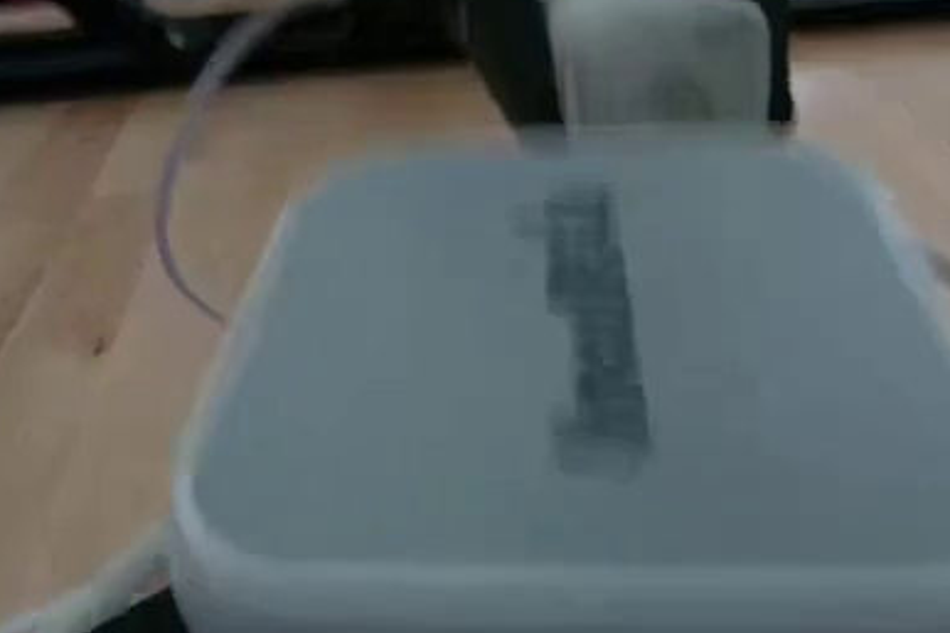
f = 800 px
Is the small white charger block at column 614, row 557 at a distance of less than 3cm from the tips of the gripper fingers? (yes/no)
No
